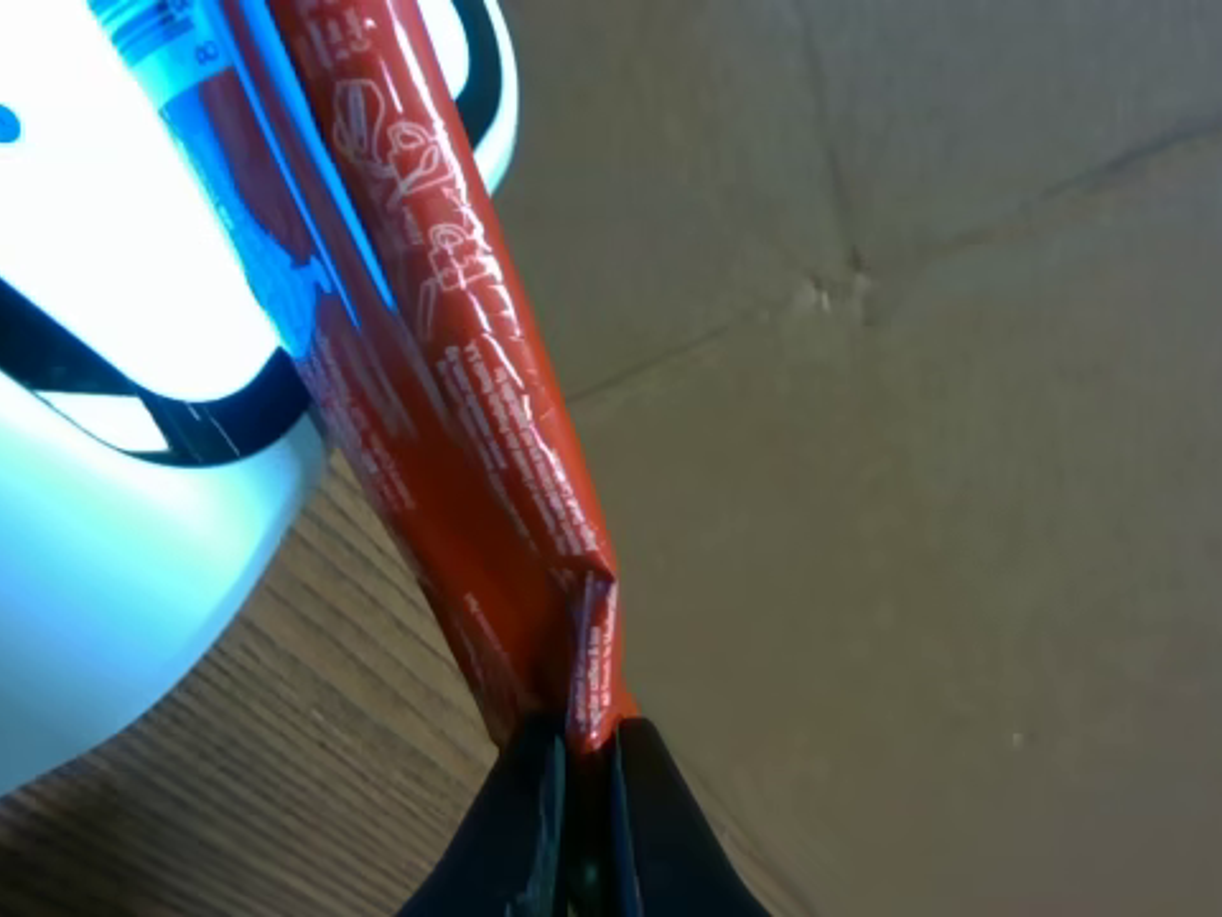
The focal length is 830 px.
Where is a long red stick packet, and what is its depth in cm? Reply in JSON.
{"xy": [296, 87], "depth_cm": 6.9}
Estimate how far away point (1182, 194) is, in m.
0.190
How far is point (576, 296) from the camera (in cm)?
22.3
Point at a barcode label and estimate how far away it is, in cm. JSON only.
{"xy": [151, 52], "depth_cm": 6.9}
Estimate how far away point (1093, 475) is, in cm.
23.9
